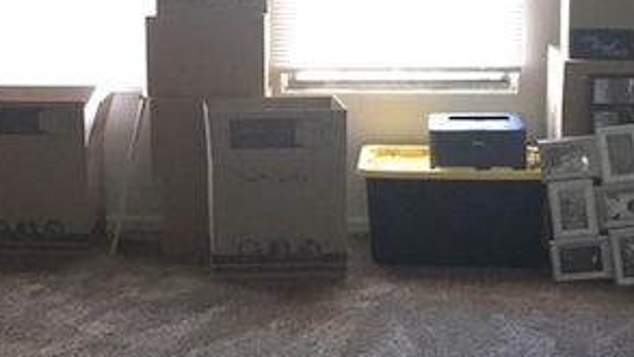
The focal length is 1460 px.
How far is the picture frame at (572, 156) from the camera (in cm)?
527.7
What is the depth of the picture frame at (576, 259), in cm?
525.4
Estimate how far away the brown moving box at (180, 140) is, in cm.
552.0
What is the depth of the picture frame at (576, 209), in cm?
527.7
